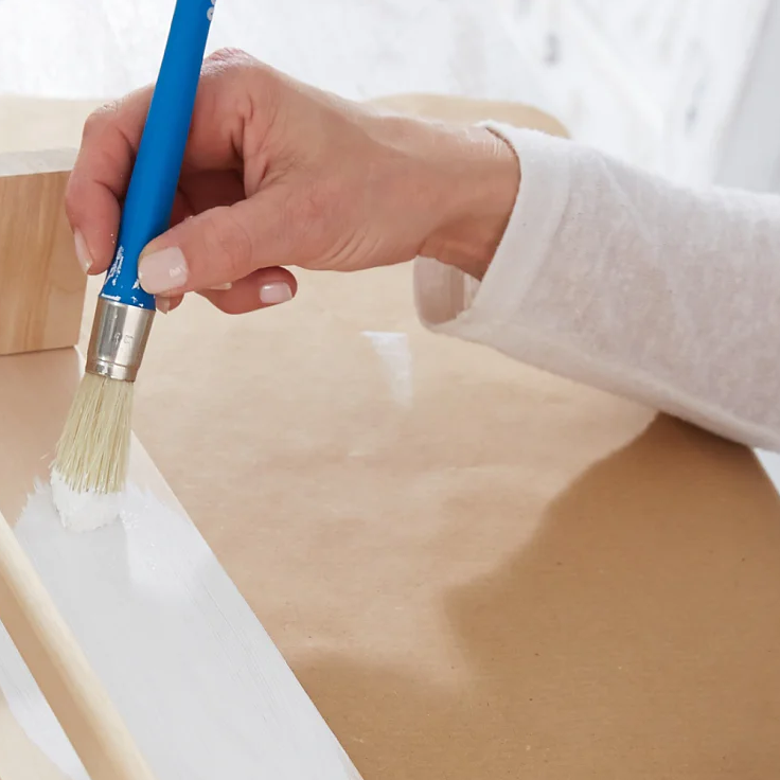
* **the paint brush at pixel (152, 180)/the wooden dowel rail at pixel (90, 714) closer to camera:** wooden dowel rail
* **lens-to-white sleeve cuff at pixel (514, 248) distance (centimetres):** 86.3
